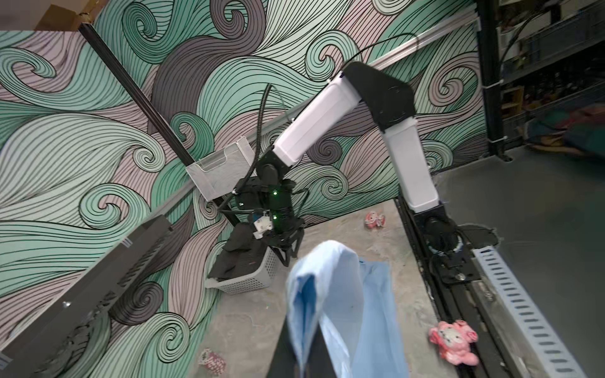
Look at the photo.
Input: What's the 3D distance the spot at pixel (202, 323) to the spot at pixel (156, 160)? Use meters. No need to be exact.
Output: About 0.58 meters
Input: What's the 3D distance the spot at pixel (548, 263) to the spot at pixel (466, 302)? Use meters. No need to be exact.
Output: About 0.16 meters
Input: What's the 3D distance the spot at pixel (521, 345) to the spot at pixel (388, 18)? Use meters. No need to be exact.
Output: About 0.71 meters
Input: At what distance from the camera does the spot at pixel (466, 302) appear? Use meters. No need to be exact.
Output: About 0.42 meters
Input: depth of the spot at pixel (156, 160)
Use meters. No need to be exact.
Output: About 0.78 meters
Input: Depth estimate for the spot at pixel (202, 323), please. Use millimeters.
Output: About 752 millimeters
